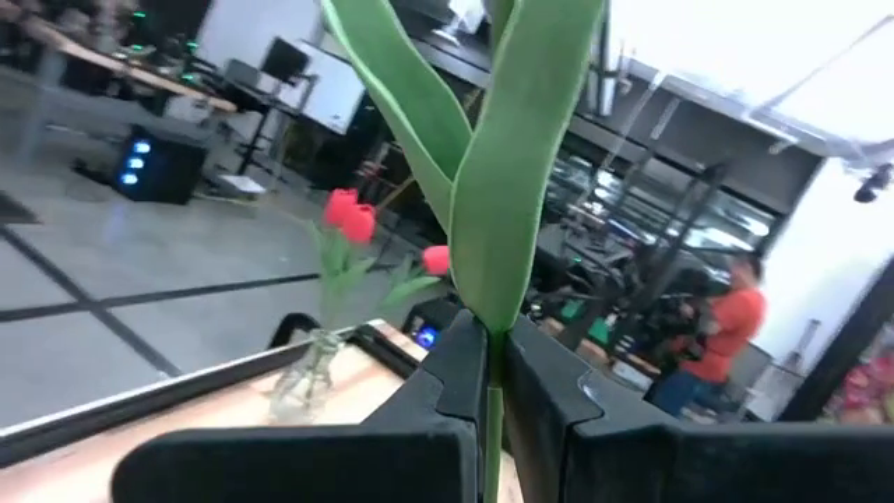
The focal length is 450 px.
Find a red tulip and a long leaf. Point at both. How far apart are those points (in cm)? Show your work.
Red tulip: pixel (342, 197), depth ≈ 53.9 cm
Long leaf: pixel (517, 159), depth ≈ 9.0 cm
Gap in the image plane ≈ 15.1 cm
Depth gap = 53.9 - 9.0 = 44.9 cm
Total distance = sqrt(gap in the image plane^2 + depth gap^2) = sqrt(15.1^2 + 44.9^2) = 47.4 cm
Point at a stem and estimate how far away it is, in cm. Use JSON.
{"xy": [497, 337], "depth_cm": 9.2}
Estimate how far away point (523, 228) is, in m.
0.093
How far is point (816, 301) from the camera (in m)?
4.335
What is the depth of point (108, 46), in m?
2.856
